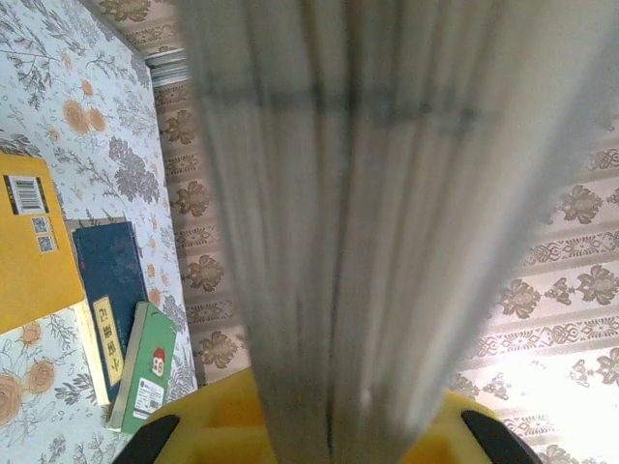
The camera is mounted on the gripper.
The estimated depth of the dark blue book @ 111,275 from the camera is 16.9 inches.
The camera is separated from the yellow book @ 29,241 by 12.5 inches.
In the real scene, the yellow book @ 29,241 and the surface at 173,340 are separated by 9.8 inches, point to point.
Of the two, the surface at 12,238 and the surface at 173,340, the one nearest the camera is the surface at 12,238.
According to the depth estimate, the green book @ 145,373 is 17.3 inches from the camera.
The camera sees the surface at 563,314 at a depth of 25.1 inches.
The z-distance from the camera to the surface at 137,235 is 20.7 inches.
